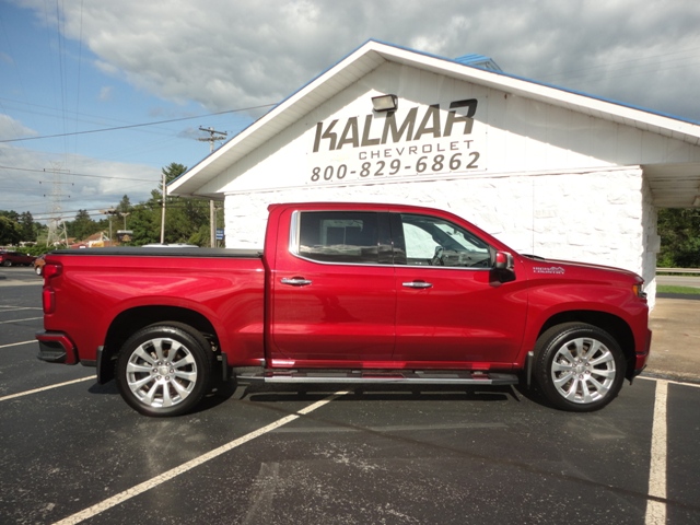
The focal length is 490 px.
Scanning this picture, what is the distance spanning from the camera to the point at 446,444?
3850mm

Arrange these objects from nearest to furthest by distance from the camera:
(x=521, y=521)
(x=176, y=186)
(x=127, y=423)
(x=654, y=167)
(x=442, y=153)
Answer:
(x=521, y=521) → (x=127, y=423) → (x=654, y=167) → (x=442, y=153) → (x=176, y=186)

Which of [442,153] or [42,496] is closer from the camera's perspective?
[42,496]

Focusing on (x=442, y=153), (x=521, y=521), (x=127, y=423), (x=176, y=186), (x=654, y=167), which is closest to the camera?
(x=521, y=521)

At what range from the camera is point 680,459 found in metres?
3.61

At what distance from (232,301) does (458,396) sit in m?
2.53

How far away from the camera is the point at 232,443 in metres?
3.86

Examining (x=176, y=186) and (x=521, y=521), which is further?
(x=176, y=186)

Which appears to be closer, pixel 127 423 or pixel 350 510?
pixel 350 510

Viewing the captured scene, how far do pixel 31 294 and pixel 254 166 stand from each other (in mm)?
10648

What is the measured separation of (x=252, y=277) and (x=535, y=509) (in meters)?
2.78

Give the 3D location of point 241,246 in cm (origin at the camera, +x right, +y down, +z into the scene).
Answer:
(-276, -40, 1231)

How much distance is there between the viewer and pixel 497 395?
5.12 metres

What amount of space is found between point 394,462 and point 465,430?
35.5 inches

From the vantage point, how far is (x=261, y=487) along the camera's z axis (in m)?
3.16

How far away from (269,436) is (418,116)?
26.6ft

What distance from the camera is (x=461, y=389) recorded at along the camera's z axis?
17.4 ft

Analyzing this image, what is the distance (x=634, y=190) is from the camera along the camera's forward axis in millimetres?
8305

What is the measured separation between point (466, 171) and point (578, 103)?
2329 millimetres

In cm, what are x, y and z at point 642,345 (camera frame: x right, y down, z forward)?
(273, 77, 452)

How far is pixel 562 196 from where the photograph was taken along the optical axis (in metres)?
8.92

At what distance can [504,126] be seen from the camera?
370 inches

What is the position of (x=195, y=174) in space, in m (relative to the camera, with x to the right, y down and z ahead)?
(-4.01, -2.28, 12.58)
